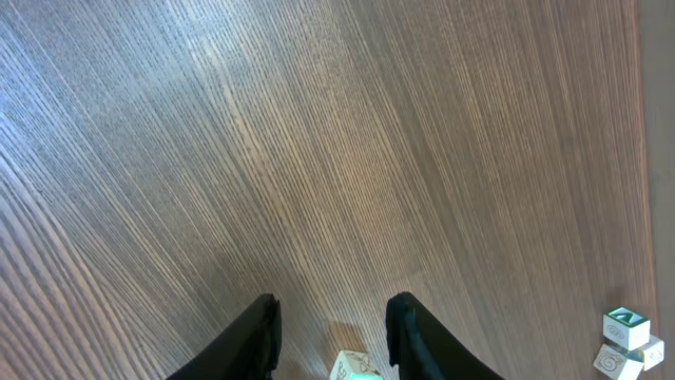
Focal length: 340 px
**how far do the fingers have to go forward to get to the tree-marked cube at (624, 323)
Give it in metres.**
0.205

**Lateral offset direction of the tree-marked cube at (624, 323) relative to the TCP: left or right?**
right

